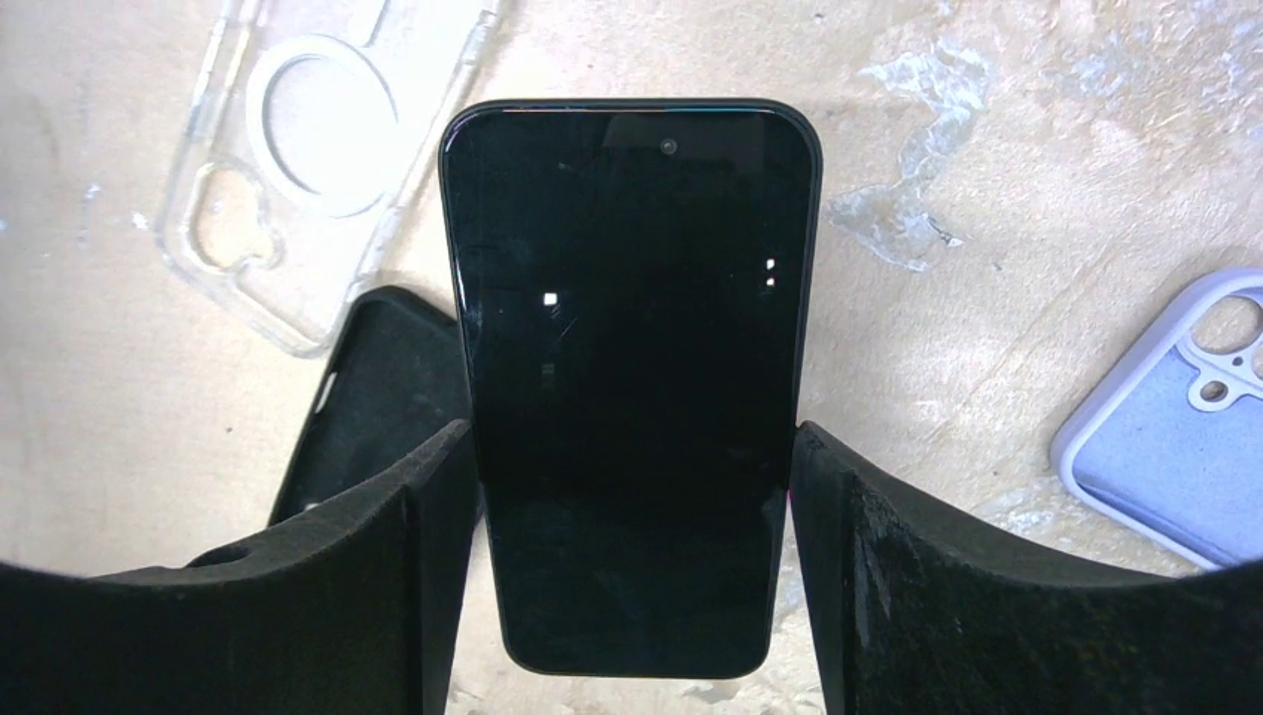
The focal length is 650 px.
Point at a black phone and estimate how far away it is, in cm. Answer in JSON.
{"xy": [629, 207], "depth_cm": 12.2}
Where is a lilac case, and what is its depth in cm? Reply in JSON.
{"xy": [1155, 446], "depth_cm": 18.5}
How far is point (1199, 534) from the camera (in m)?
0.190
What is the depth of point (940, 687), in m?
0.073
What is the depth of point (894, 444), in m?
0.207
